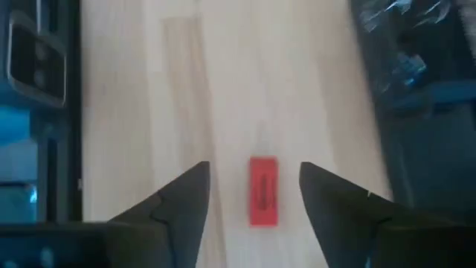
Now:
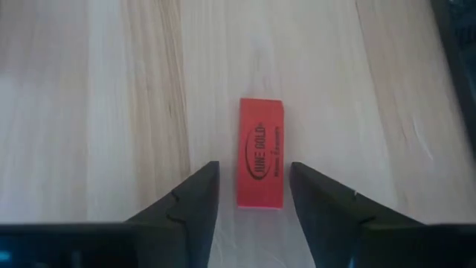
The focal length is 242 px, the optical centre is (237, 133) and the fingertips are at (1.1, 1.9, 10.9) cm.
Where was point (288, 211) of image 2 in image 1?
[281, 228]
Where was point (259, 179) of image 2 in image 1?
[263, 209]
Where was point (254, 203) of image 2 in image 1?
[261, 223]
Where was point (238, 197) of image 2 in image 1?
[251, 220]
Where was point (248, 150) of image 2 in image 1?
[256, 192]
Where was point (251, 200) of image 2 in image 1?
[259, 221]
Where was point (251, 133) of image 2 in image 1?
[257, 180]
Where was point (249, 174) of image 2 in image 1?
[257, 206]
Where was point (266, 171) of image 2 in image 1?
[267, 205]
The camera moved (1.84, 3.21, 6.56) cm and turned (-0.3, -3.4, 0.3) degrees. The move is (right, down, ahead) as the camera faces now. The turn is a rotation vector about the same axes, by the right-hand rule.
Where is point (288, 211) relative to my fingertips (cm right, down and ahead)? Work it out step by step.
In image 1: (281, 228)
Lens distortion: small
Corrected for the turn = (281, 228) rotated by (0.3, 3.4, -0.3) degrees = (296, 227)
Disparity in y = 227 - 211 = 16 px
Pixels from centre = 227 - 133 = 94 px
Depth = (focal length × move down - pixels from centre × move ahead) / disparity = (242 × 3.21 - 94 × 6.56) / 16 = (776.82 - 616.64) / 16 = 160.18 / 16 = 10.0 cm
Right of the camera = (x - centre x) × depth / focal length = (288 - 237) × 10.0 / 242 = 2.1 cm
Down from the camera = (y - centre y) × depth / focal length = (211 - 133) × 10.0 / 242 = 3.2 cm
Offset = (right, down, depth) - fingertips = (2.1, 3.2, 10.0) - (1.1, 1.9, 10.9) = (1.0, 1.3, -0.9) cm
Between the fingers? yes
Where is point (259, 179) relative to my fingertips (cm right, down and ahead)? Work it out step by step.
In image 1: (263, 209)
Lens distortion: small
Corrected for the turn = (263, 209) rotated by (0.3, 3.4, -0.3) degrees = (278, 208)
Disparity in y = 208 - 179 = 29 px
Pixels from centre = 208 - 133 = 75 px
Depth = (focal length × move down - pixels from centre × move ahead) / disparity = (242 × 3.21 - 75 × 6.56) / 29 = (776.82 - 492) / 29 = 284.82 / 29 = 9.8 cm
Right of the camera = (x - centre x) × depth / focal length = (259 - 237) × 9.8 / 242 = 0.9 cm
Down from the camera = (y - centre y) × depth / focal length = (179 - 133) × 9.8 / 242 = 1.9 cm
Offset = (right, down, depth) - fingertips = (0.9, 1.9, 9.8) - (1.1, 1.9, 10.9) = (-0.2, 0.0, -1.1) cm
Between the fingers? yes
